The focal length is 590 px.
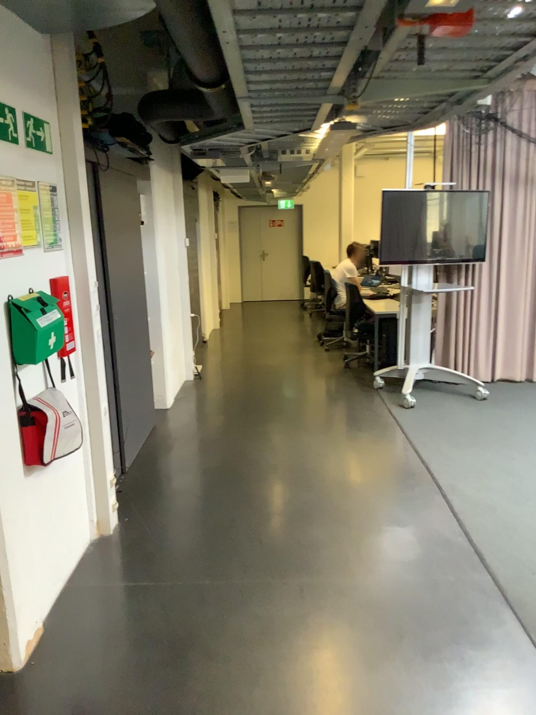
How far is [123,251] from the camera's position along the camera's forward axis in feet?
13.1

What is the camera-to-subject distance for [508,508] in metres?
3.33

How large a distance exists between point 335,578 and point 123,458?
1.90m

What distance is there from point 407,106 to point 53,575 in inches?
105

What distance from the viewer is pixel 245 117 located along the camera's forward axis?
2.70 meters

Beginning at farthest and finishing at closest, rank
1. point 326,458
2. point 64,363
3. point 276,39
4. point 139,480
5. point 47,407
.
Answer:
point 326,458
point 139,480
point 64,363
point 47,407
point 276,39

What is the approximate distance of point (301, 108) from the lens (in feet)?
8.46

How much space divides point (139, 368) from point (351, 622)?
2.67 metres

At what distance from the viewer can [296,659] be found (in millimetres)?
2254

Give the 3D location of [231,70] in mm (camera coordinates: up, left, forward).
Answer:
(886, 111, 1875)

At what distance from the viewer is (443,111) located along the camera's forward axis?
2.90 m

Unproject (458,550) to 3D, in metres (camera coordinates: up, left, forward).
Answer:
(-1.00, -0.95, 2.95)

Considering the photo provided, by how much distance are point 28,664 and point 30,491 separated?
2.11 ft

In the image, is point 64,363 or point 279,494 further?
point 279,494

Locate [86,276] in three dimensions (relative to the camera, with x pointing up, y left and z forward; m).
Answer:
(0.37, 0.92, 3.02)

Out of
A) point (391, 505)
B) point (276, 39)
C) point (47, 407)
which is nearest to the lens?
point (276, 39)

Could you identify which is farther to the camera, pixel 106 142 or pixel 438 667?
pixel 106 142

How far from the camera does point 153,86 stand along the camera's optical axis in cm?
294

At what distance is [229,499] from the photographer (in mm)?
3553

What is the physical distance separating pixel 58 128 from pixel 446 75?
172 centimetres

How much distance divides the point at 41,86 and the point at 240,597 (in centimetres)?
239

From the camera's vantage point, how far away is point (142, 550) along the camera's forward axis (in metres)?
3.04
